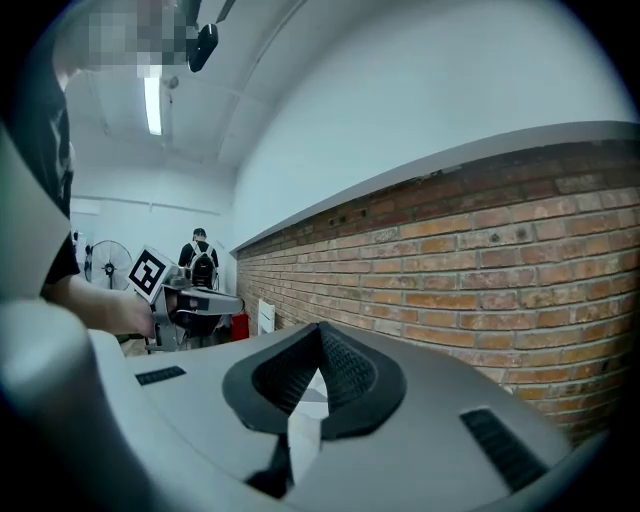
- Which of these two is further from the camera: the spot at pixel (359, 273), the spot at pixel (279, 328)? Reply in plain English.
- Given the spot at pixel (359, 273) and the spot at pixel (279, 328), the farther one from the lens is the spot at pixel (279, 328).
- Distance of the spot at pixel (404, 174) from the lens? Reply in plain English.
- From the lens, the spot at pixel (404, 174) is about 0.417m away.
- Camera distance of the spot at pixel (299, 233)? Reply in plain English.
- The distance between the camera and the spot at pixel (299, 233) comes out to 0.997m.
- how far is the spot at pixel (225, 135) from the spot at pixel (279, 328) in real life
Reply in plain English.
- Straight-line distance, the spot at pixel (279, 328) to the spot at pixel (225, 135): 2.801m.
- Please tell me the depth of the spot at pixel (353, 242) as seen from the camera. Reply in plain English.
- The z-distance from the camera to the spot at pixel (353, 242) is 0.664m.
